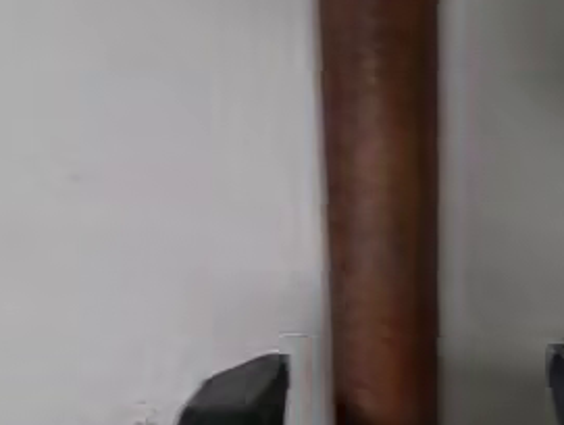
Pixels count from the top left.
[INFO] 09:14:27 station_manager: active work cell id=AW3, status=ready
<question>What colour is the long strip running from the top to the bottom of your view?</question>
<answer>Reddish brown</answer>
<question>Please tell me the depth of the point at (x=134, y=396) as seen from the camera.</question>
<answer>12.2 centimeters</answer>
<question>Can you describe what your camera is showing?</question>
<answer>A long reddish-brown bar-like object runs from top to bottom against pale white and grey surfaces, with dark gripper tips at the lower edge.</answer>
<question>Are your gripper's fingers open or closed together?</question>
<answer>They are open, with a gap between the two dark tips.</answer>
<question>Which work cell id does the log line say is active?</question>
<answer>AW3</answer>
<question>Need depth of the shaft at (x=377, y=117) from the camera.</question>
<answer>8.6 centimeters</answer>
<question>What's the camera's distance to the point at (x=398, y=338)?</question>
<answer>9.0 centimeters</answer>
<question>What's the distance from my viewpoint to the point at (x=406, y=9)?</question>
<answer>8.4 centimeters</answer>
